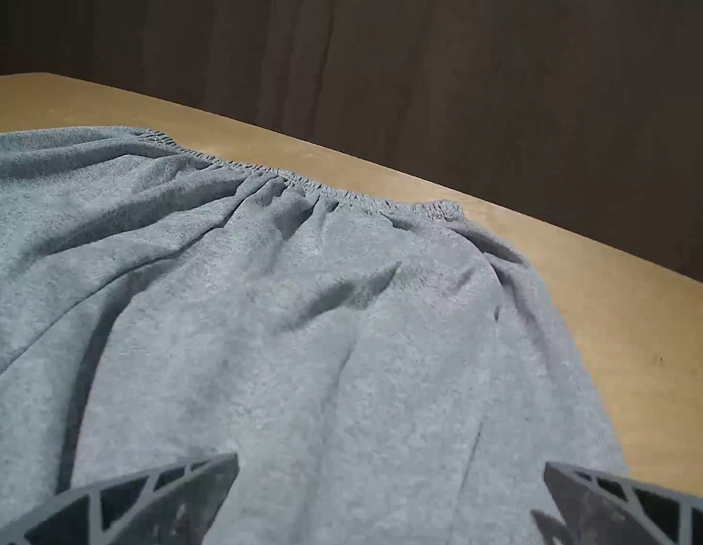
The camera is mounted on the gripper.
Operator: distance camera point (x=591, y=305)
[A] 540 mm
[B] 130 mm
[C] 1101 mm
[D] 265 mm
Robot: [D] 265 mm
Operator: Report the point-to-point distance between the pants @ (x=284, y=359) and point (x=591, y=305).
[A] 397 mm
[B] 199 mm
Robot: [B] 199 mm
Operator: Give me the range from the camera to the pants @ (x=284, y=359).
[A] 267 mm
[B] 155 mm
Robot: [B] 155 mm
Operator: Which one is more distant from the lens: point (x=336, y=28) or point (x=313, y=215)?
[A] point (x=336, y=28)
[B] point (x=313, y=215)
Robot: [A] point (x=336, y=28)
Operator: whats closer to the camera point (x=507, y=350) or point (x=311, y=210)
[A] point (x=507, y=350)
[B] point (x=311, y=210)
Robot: [A] point (x=507, y=350)
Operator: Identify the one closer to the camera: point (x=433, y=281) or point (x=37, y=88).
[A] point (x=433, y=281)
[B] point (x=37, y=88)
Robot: [A] point (x=433, y=281)
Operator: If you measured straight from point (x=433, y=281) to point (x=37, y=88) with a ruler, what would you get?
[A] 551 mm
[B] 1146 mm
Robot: [A] 551 mm
